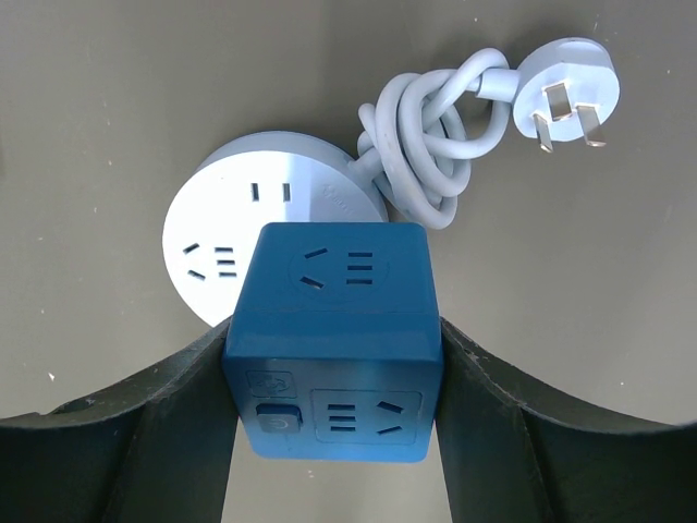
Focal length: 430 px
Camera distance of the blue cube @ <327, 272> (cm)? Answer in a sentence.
The camera's distance to the blue cube @ <327, 272> comes out to 12.6 centimetres.
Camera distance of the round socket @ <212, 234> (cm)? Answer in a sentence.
The camera's distance to the round socket @ <212, 234> comes out to 18.2 centimetres.
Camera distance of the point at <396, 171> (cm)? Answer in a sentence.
The camera's distance to the point at <396, 171> comes out to 16.2 centimetres.
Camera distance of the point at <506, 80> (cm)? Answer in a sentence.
The camera's distance to the point at <506, 80> comes out to 16.6 centimetres.
